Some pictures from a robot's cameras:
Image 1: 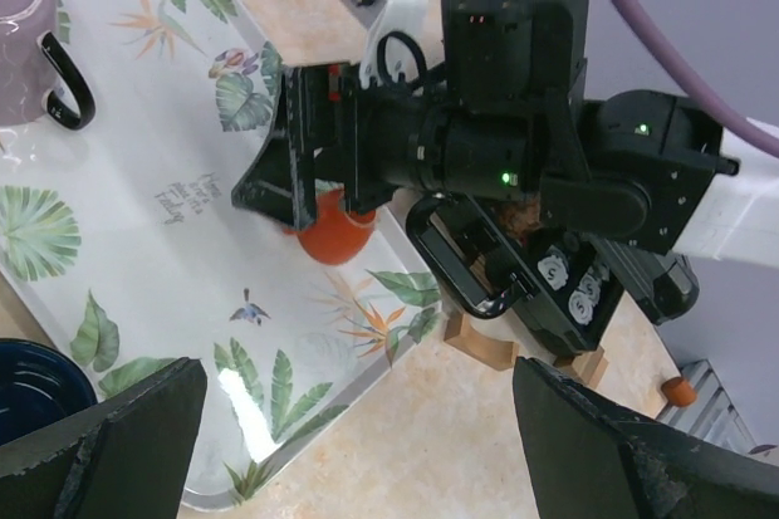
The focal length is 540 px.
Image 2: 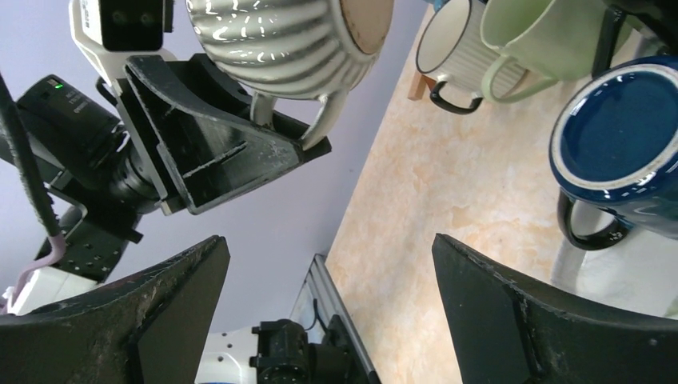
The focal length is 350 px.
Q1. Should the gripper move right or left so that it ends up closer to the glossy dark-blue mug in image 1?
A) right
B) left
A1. B

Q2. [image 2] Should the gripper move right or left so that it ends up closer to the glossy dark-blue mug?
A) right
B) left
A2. A

